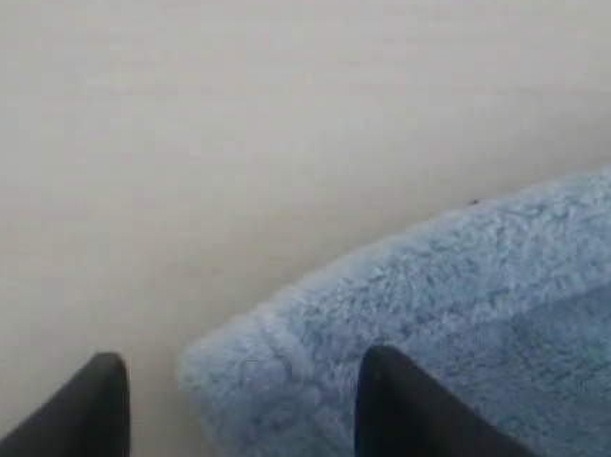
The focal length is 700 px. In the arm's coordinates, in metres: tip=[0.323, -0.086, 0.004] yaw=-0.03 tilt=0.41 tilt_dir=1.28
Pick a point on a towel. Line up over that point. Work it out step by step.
Towel: pixel (503, 305)
Spot straight below the gripper: (245, 419)
Offset right in the picture ~ 0.048 m
Offset up in the picture ~ 0.021 m
Picture right, in the arm's axes = (cos(yaw), sin(yaw)) = (cos(-0.03), sin(-0.03)) = (1.000, -0.030)
Picture up, in the arm's axes = (-sin(yaw), cos(yaw)) = (0.030, 1.000)
Move = offset right * picture right + offset up * picture up = 0.048 * (1.000, -0.030) + 0.021 * (0.030, 1.000) = (0.049, 0.020) m
Target = tip + move = (0.323, -0.086) + (0.049, 0.020) = (0.372, -0.066) m
Length of the move = sqrt(0.049**2 + 0.020**2) = 0.053 m
Lined up to begin with (within 0.02 m)? 0.053 >= 0.02, so no
